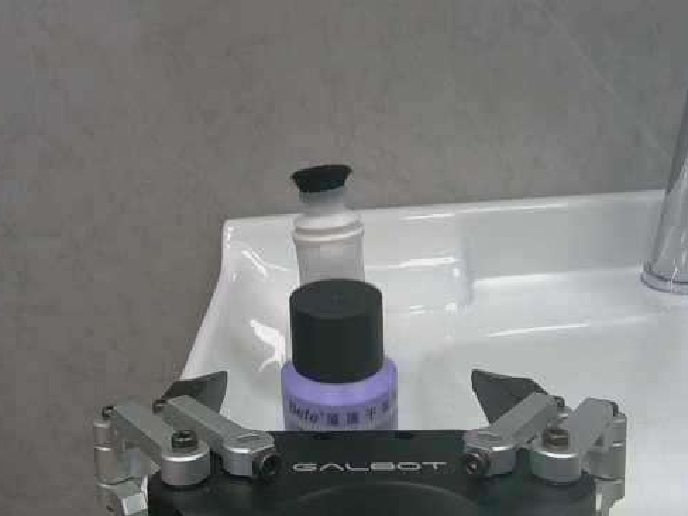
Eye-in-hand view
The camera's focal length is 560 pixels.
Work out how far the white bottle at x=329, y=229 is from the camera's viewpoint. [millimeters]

293 millimetres

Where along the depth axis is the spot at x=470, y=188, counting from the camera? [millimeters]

526 millimetres

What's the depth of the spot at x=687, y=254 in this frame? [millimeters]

481 millimetres

